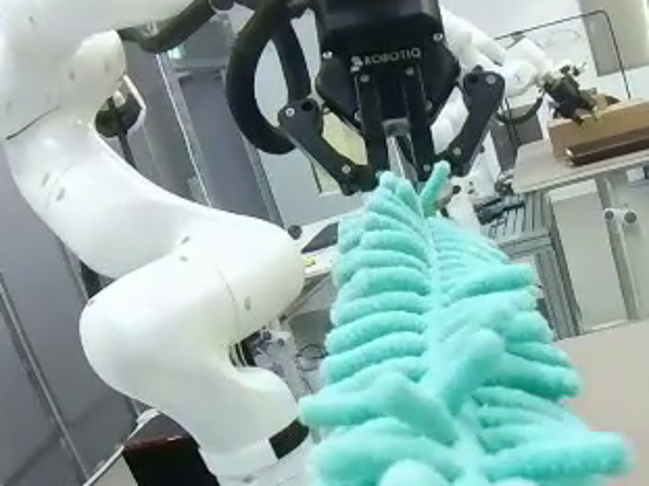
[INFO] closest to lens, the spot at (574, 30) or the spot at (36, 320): spot at (36, 320)
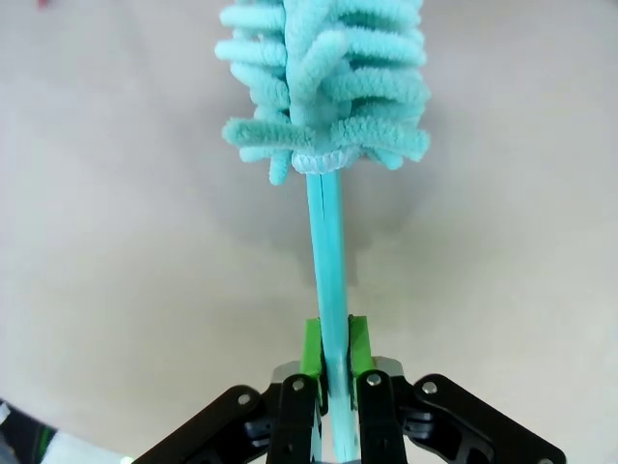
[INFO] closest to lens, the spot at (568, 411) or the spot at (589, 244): spot at (589, 244)
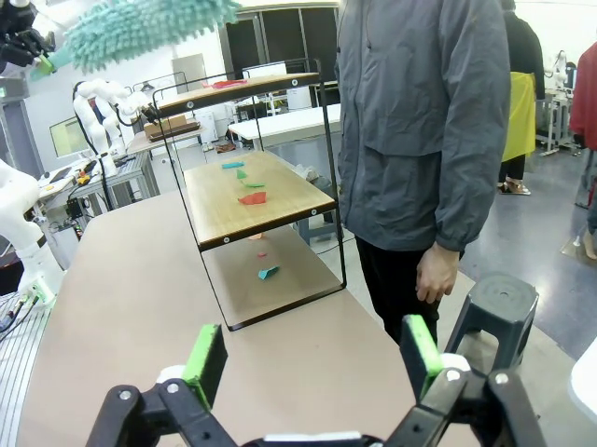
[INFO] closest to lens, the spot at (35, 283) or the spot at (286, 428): spot at (286, 428)
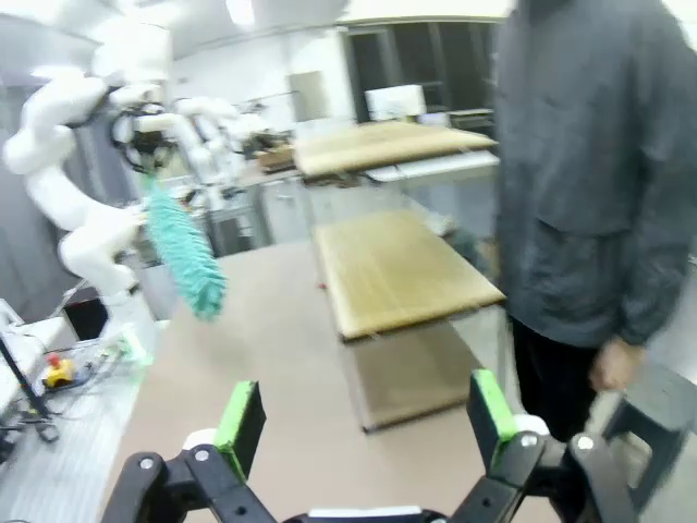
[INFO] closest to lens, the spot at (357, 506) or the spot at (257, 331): spot at (357, 506)
